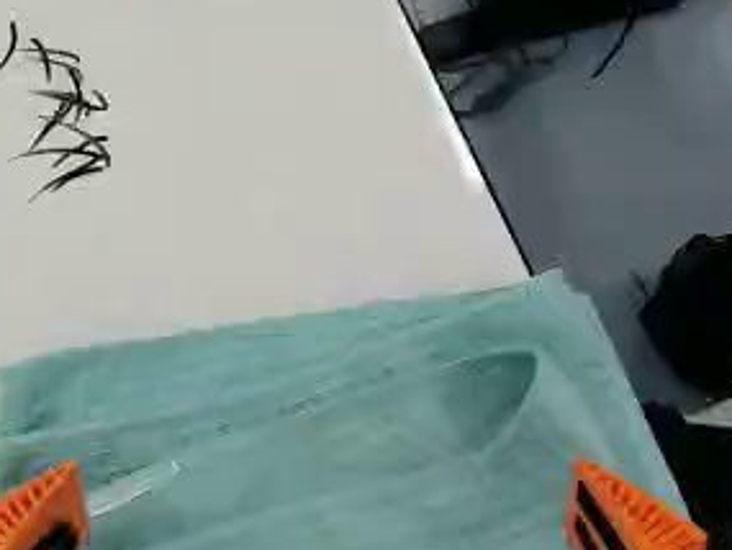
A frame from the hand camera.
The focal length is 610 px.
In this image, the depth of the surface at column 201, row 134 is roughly 0.282 meters.
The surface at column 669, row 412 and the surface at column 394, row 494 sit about 0.889 meters from each other.
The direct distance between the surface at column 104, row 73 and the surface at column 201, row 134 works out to 0.061 meters.
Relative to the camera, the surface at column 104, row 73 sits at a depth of 0.295 meters.
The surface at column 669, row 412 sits 0.950 meters from the camera.
